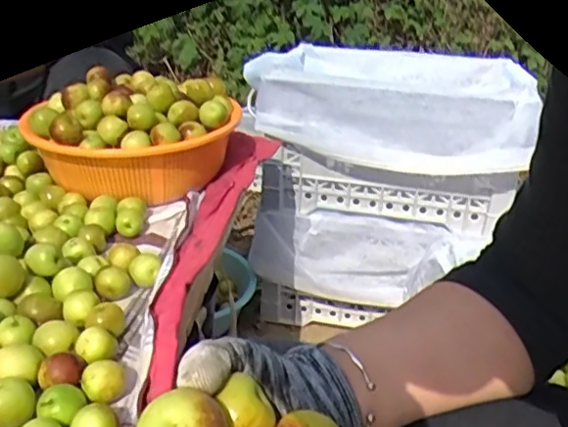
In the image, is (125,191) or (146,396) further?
(125,191)

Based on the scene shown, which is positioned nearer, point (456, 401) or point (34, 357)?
point (456, 401)

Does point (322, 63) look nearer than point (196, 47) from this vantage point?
Yes

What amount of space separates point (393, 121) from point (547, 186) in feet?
1.809

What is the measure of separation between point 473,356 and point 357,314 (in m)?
0.734

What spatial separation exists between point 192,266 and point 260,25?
168.9 centimetres

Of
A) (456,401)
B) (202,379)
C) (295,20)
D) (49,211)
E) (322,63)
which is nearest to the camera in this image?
(202,379)

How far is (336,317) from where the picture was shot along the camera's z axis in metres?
1.112

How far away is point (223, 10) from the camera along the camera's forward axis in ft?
6.919

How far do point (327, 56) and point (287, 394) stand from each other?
0.916 meters

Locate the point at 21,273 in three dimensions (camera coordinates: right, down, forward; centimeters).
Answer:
(-22.9, 5.2, 52.2)

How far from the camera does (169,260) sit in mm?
553

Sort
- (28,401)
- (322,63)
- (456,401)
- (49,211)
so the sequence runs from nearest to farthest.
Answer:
(456,401) < (28,401) < (49,211) < (322,63)

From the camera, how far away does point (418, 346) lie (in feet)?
1.193

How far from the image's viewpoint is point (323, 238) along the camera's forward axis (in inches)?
40.43

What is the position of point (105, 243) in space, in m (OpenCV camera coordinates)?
(-0.185, 0.031, 0.619)

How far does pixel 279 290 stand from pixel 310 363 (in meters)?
0.782

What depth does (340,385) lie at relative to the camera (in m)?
0.327

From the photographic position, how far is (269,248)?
1.097 meters

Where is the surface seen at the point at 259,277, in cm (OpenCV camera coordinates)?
(-4.7, 12.0, 112.0)

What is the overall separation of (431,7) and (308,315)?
141.3 centimetres

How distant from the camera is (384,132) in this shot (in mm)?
916

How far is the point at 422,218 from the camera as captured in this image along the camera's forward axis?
3.250 ft
